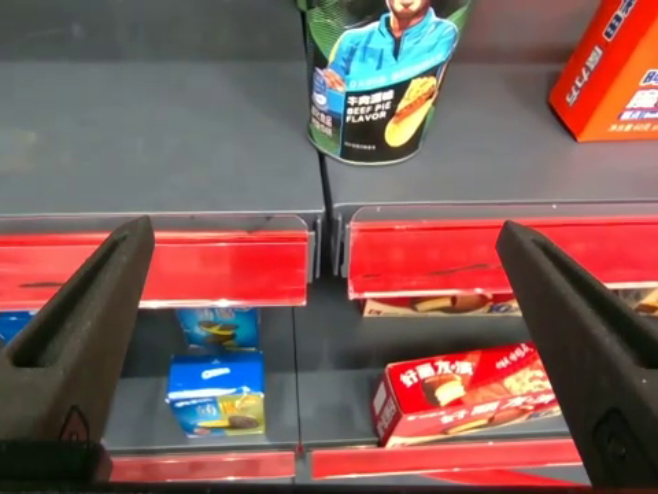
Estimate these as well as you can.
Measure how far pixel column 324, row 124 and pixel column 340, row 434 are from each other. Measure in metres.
0.415 metres
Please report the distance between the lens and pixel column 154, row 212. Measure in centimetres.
20.6 centimetres
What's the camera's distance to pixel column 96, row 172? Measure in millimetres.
220 millimetres
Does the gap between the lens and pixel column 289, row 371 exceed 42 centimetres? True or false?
true
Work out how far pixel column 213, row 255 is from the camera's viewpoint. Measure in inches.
8.2 inches
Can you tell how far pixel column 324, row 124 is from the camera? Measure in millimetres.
222 millimetres
